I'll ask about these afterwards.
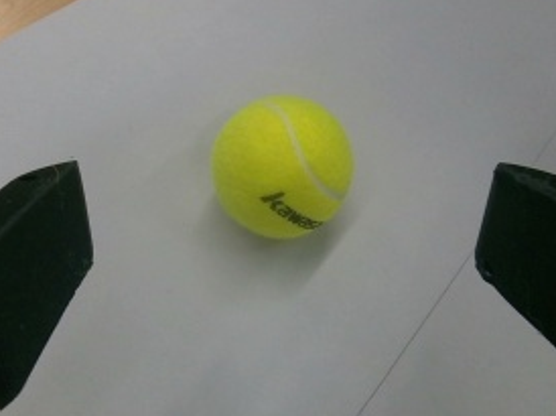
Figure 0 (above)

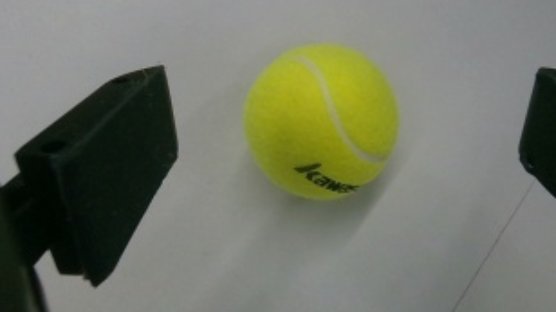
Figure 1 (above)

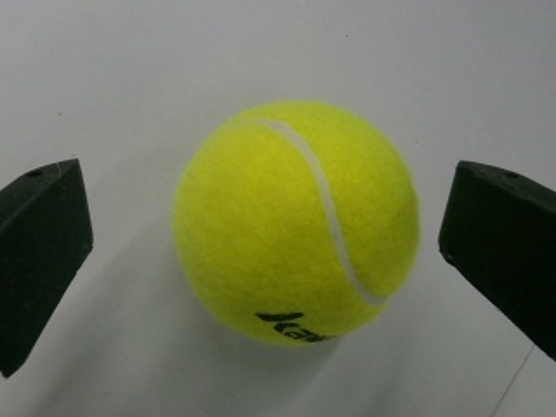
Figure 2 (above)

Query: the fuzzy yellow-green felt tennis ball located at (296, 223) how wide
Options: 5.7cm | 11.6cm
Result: 5.7cm
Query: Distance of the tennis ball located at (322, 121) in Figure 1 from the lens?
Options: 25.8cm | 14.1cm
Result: 14.1cm
